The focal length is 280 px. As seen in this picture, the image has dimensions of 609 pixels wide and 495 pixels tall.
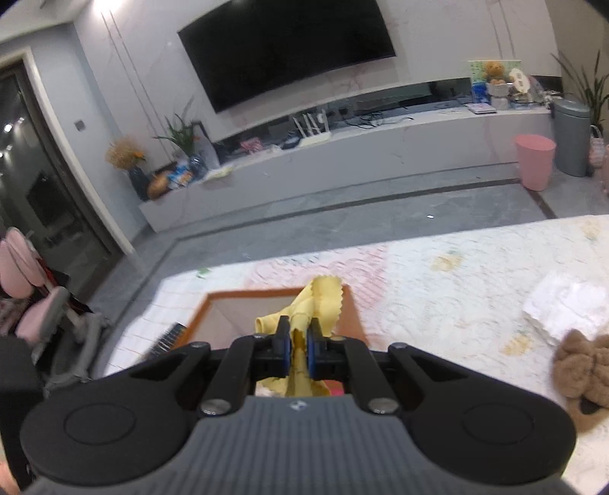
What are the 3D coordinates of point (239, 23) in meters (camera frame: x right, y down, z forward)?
(-0.356, -1.355, 1.217)

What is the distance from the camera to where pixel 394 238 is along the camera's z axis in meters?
1.143

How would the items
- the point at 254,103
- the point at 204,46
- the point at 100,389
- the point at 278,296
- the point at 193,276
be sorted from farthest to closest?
the point at 254,103 → the point at 204,46 → the point at 193,276 → the point at 278,296 → the point at 100,389

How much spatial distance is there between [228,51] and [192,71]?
0.353 m

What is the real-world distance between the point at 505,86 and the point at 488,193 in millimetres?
704

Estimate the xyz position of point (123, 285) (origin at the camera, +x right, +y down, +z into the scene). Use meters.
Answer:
(-1.283, 0.213, 1.777)

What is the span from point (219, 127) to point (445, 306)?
1925 millimetres

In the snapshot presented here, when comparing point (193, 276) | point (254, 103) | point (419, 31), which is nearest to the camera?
point (193, 276)

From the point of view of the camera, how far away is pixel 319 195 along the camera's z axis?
5.549ft

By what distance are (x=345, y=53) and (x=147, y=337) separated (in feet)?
5.207

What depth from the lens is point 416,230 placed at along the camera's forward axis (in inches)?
44.34

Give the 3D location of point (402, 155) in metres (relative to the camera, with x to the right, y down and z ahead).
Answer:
(0.564, -0.555, 1.436)

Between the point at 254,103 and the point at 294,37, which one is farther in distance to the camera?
the point at 254,103

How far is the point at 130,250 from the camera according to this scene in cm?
219.9

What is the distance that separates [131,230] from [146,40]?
5.346 ft

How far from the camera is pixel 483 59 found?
1106 mm

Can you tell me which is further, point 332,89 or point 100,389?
point 332,89

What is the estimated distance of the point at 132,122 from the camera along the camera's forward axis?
6.142ft

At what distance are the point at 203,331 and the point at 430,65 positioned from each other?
173.4cm

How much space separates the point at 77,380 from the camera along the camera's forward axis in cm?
102.6

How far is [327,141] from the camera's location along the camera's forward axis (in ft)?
4.943

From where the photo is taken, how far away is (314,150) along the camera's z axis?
1547mm

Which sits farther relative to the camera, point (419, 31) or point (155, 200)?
point (155, 200)
